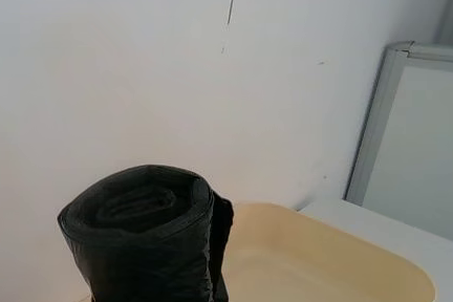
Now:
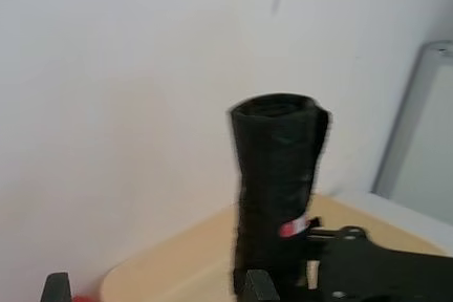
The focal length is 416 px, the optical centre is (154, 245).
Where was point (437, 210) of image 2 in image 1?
[410, 212]
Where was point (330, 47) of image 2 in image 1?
[292, 56]
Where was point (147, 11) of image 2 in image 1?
[82, 31]
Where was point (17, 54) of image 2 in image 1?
out of view
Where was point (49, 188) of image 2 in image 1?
out of view
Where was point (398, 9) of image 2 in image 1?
[360, 13]
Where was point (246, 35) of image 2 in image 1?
[200, 49]
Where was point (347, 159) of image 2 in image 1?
[317, 167]
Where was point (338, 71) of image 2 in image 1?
[301, 80]
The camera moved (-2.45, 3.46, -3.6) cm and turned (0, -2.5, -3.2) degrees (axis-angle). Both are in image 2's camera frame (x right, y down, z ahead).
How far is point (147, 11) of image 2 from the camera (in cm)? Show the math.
In image 1: (82, 31)
Lens distortion: small
Corrected for the turn = (82, 31) rotated by (0, 2.5, 3.2) degrees = (113, 29)
Parallax in x = 113 - 147 = -34 px
Pixels from centre = 113 - 154 = -41 px
Depth = (focal length * move right - pixels from centre * move ahead) / parallax = (416 * (-2.45) - (-41) * (-3.6)) / (-34) = (-1019.2 - 147.6) / (-34) = -1166.8 / (-34) = 34.3 cm
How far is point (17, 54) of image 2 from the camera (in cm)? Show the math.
In image 1: out of view, so can't triangulate
Depth ~ 29.2 cm
